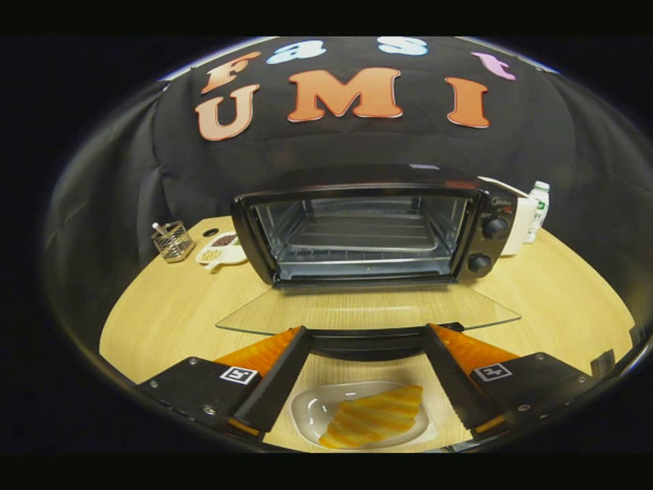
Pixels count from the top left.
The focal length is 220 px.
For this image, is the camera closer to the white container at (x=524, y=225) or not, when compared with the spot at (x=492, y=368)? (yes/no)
no

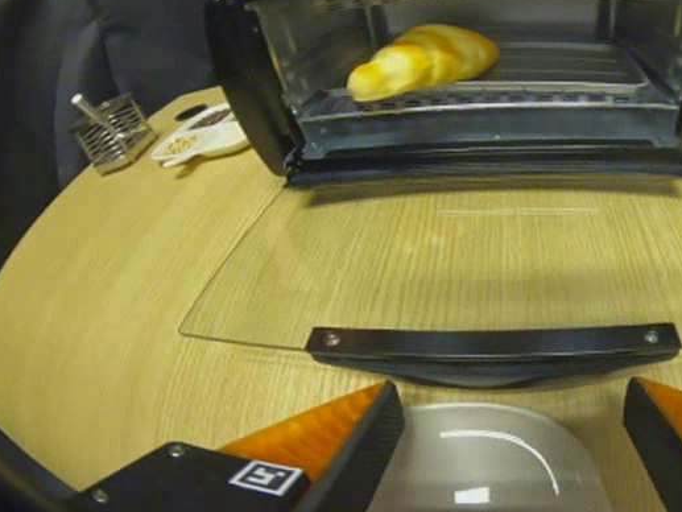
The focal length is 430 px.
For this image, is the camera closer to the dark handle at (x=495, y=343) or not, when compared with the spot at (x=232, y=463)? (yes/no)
no

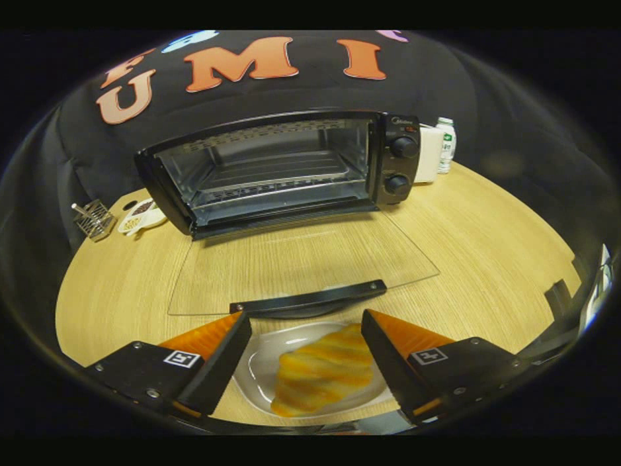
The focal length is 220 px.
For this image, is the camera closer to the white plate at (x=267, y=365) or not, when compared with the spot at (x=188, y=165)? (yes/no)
yes

